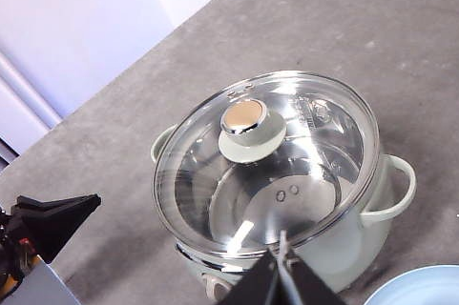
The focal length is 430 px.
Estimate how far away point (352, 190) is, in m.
0.39
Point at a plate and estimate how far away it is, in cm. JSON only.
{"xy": [427, 299], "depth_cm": 43.1}
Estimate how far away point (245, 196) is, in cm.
55.1
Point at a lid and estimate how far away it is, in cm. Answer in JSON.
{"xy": [222, 188], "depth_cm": 53.9}
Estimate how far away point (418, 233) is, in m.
0.49
